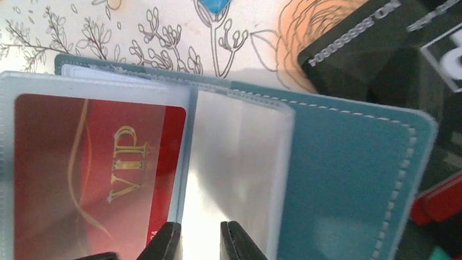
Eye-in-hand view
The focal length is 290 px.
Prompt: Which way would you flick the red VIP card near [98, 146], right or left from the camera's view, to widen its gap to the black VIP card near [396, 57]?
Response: Left

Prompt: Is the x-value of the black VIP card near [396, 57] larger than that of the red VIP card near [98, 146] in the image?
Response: Yes

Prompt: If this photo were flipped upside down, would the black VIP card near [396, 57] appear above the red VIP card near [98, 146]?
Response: No

